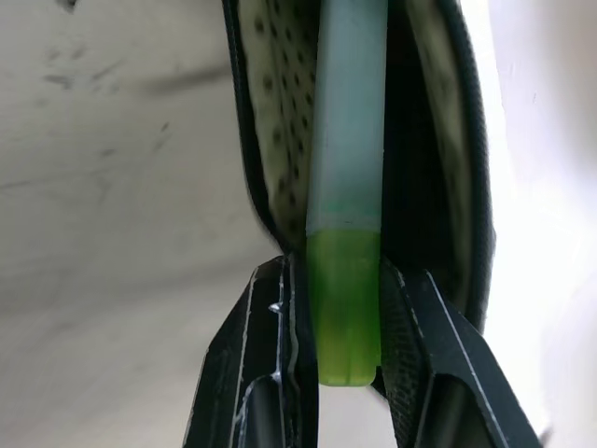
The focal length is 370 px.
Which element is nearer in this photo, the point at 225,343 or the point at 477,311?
the point at 225,343

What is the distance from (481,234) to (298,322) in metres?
0.049

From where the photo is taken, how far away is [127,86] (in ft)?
0.485

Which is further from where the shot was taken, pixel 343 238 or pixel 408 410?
pixel 343 238

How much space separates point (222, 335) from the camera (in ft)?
0.216

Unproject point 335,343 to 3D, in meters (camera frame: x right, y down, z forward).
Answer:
(0.010, 0.028, 0.086)

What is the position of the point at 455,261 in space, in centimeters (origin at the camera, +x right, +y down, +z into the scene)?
(4.0, 0.9, 8.9)

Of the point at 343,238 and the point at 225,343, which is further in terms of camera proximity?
the point at 343,238

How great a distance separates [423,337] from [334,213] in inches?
1.46

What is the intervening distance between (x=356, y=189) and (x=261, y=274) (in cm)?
3.1

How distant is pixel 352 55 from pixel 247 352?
3.01 inches

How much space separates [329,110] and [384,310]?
0.167 feet

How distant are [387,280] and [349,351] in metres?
0.019

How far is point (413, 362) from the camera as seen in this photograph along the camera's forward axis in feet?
0.207

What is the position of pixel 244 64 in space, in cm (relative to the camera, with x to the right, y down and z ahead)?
(-1.3, -4.3, 9.9)

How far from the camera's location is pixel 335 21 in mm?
96

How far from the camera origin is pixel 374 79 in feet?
0.306

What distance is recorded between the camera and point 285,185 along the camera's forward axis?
4.20 inches

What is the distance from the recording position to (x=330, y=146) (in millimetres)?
92

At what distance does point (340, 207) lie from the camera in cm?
9.0

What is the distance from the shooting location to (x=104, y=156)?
0.146 meters
